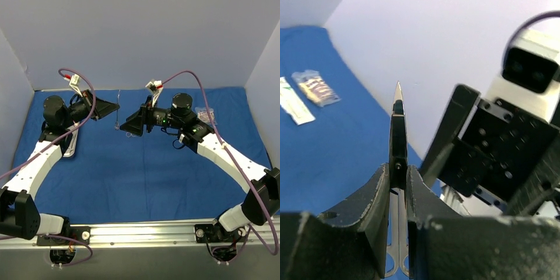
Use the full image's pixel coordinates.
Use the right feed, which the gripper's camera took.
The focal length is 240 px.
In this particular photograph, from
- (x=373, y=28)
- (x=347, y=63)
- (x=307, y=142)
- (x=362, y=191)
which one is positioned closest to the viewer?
(x=362, y=191)

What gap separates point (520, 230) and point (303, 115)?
602 mm

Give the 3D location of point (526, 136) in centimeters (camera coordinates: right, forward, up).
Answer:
(9.1, 21.2, 0.3)

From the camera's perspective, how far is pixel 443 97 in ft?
2.736

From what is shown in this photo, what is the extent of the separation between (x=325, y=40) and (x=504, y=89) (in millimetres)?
756

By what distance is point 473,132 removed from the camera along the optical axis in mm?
235

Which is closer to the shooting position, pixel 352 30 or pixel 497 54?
pixel 497 54

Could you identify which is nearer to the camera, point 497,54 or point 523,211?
point 523,211

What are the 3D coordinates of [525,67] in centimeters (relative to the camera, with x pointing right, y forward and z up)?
(8.7, 20.4, 6.0)

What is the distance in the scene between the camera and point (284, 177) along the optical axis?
0.449 m

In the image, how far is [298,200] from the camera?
17.59 inches

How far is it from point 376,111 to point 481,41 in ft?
1.289

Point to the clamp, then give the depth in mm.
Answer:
(398,117), 135 mm

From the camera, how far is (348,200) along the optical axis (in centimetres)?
8.8

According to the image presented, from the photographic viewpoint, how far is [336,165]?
562 millimetres

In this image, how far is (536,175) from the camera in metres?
0.196

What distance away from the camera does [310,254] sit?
0.038 meters

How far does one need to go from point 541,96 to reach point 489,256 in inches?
8.46
